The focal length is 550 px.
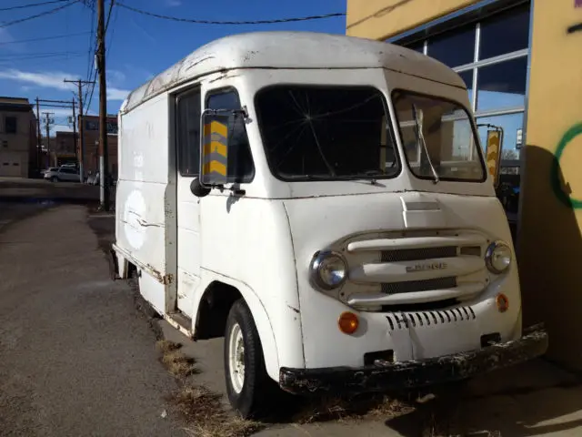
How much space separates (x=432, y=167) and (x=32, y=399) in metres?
3.57

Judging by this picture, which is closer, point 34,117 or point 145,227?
point 145,227

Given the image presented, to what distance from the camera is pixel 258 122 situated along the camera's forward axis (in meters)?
3.73

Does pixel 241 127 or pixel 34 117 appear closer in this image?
pixel 241 127

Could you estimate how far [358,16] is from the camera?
28.3 ft

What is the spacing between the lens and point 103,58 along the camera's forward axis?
21.2 m

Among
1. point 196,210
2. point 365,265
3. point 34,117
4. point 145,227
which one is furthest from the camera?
point 34,117

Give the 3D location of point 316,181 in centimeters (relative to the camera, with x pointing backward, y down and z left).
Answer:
(-363, -24, -17)

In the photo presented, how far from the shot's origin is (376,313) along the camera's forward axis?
11.0 ft

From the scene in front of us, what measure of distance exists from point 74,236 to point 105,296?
6.98m

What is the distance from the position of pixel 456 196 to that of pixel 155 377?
2986mm

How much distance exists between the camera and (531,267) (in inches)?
211

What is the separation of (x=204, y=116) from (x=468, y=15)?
410 cm

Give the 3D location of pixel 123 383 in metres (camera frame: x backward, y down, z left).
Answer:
(-4.65, 1.41, 1.43)

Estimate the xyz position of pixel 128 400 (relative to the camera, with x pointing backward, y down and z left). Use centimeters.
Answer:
(-433, 144, 129)

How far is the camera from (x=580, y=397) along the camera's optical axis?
4.41 meters

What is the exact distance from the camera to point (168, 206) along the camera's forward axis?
5.00 meters

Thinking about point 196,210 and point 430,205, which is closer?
point 430,205

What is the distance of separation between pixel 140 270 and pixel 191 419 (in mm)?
2541

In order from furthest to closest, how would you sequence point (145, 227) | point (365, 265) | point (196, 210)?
point (145, 227) → point (196, 210) → point (365, 265)

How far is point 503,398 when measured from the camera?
14.4 ft

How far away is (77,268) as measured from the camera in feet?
31.9

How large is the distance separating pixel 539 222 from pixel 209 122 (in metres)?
3.36
